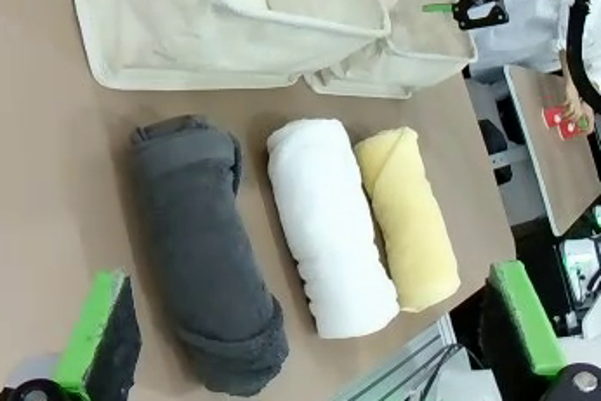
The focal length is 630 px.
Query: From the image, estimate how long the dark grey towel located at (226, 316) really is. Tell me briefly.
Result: Around 21.1 centimetres long.
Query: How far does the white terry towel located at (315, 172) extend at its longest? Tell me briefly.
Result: Around 20.6 centimetres, longest side.
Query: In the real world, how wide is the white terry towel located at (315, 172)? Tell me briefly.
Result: My estimate is 8.3 centimetres.
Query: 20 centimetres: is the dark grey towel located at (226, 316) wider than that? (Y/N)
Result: N.
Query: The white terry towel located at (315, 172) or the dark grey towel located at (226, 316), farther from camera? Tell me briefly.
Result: I'd go with the white terry towel.
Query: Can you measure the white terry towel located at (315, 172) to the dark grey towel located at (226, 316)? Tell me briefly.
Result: Straight line: 18.8 centimetres.
